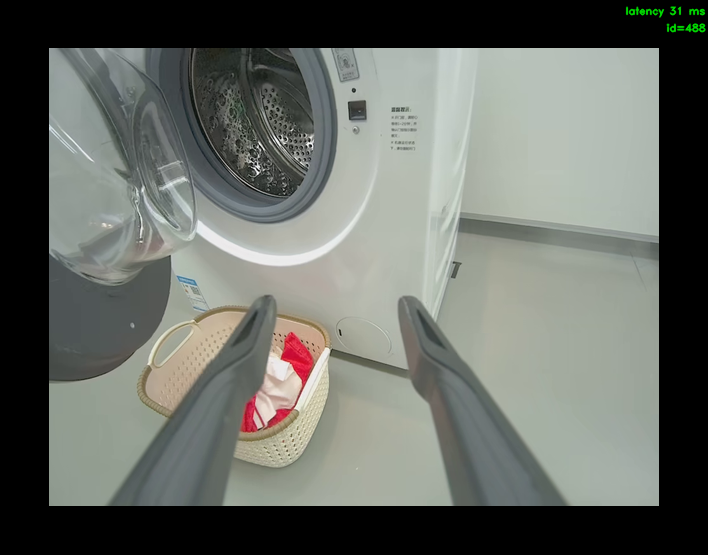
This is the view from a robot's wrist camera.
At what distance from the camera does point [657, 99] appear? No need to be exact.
658 millimetres
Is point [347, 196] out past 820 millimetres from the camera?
No
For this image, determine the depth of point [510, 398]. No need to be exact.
553 millimetres
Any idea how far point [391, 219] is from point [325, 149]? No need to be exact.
123 millimetres
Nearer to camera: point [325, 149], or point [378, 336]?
Point [325, 149]
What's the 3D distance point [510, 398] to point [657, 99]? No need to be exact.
682 millimetres
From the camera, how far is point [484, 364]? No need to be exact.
613 millimetres
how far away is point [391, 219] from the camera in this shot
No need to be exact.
406 millimetres
